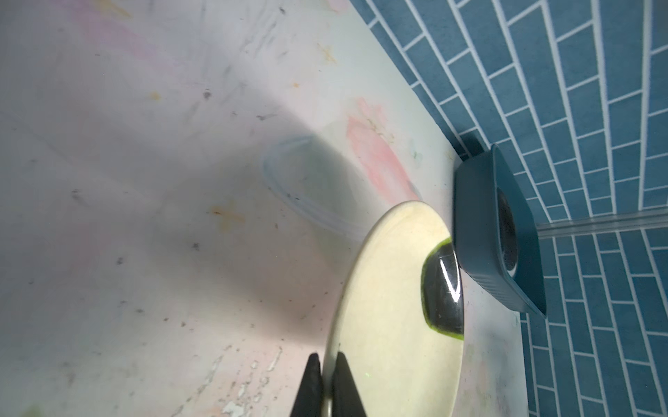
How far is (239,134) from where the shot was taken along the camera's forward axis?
0.603 ft

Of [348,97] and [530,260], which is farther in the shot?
[530,260]

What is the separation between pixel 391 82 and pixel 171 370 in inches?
16.13

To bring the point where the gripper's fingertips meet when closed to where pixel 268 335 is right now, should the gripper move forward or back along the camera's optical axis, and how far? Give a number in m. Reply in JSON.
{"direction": "forward", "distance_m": 0.081}

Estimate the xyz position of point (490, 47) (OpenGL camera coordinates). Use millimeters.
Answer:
(251, 256, -354)

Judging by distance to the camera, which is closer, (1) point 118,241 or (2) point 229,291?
(1) point 118,241

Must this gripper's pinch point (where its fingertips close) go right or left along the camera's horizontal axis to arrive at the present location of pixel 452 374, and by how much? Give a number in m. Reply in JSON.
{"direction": "right", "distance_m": 0.095}

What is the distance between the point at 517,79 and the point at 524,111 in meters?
0.074

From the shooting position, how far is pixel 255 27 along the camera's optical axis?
21.0 centimetres

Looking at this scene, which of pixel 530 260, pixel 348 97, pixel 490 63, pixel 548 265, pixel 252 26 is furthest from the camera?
pixel 548 265

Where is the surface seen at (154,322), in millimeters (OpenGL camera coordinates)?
(-96, -50, -133)

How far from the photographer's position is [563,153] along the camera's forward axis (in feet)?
1.606

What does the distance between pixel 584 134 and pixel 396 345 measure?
58.7 cm

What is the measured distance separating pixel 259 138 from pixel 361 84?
0.185 m

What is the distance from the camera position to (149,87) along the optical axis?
149mm

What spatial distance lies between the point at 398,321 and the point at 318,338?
8.6cm

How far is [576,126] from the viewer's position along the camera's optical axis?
433 mm

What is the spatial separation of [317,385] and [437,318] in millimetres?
125

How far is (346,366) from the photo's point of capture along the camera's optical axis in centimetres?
8.4

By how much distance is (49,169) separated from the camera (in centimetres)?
11.5

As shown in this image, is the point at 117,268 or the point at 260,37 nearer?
the point at 117,268

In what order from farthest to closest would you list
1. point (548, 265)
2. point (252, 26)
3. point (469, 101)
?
point (548, 265)
point (469, 101)
point (252, 26)

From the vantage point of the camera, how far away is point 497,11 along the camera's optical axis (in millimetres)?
318

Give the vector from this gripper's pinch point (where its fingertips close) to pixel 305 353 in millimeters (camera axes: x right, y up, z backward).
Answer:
(-15, -45, -99)

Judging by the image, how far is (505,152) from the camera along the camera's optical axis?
52.0 centimetres

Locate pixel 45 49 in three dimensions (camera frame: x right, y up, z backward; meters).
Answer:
(-0.144, 0.087, -0.122)

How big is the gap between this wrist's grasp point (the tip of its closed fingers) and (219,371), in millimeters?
94
